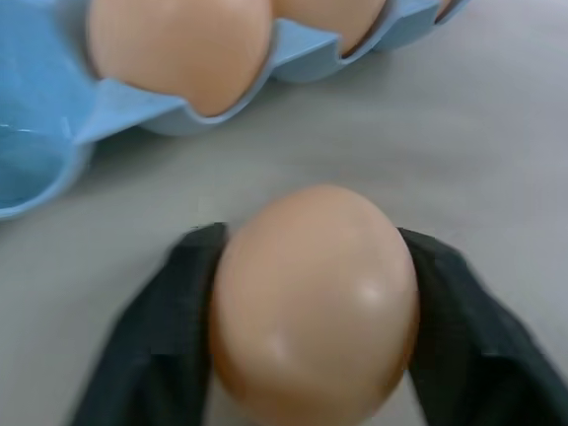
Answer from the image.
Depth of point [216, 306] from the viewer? 7.1 cm
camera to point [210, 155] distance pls 11.2 cm
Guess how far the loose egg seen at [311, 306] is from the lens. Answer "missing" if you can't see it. 6.7 cm
